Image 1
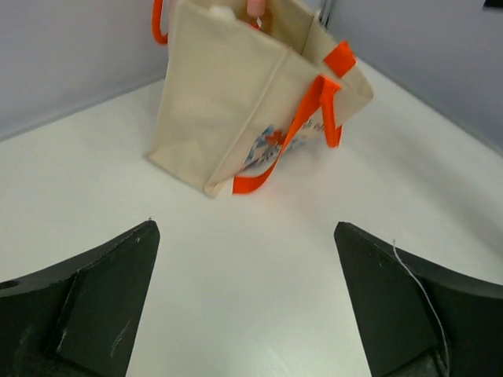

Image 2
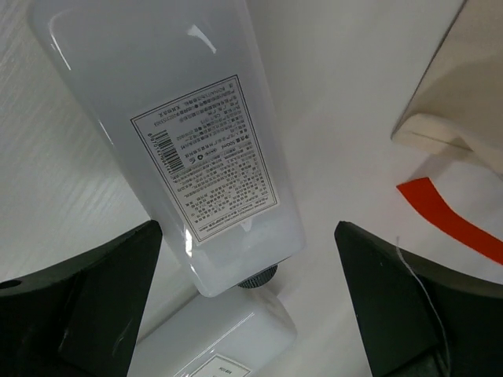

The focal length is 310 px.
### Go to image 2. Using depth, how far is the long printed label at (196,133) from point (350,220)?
18 centimetres

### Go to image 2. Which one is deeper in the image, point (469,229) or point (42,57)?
Point (469,229)

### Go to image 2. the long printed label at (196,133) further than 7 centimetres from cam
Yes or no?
Yes

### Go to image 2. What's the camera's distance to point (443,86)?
22 centimetres

